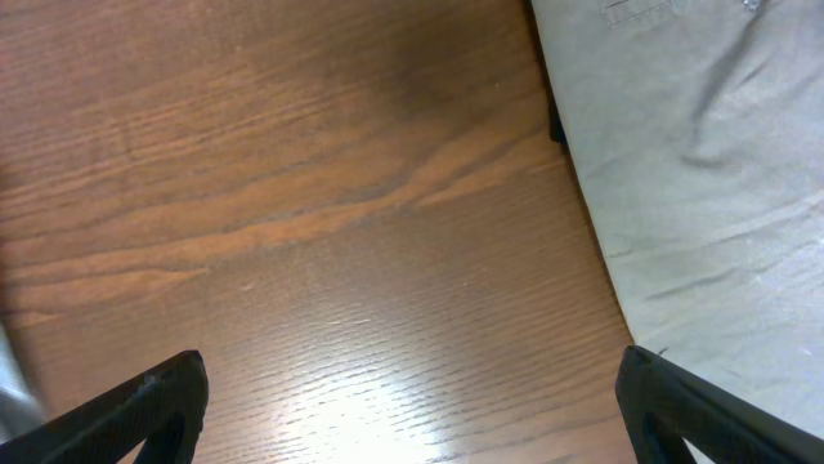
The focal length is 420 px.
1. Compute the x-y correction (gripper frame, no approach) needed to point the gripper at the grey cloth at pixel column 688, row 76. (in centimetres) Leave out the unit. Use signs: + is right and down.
[15.3, -5.4]
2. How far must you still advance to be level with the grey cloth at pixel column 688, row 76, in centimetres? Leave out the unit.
17.1
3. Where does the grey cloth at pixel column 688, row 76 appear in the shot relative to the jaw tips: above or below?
above
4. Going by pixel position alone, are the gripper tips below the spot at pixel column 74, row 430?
no
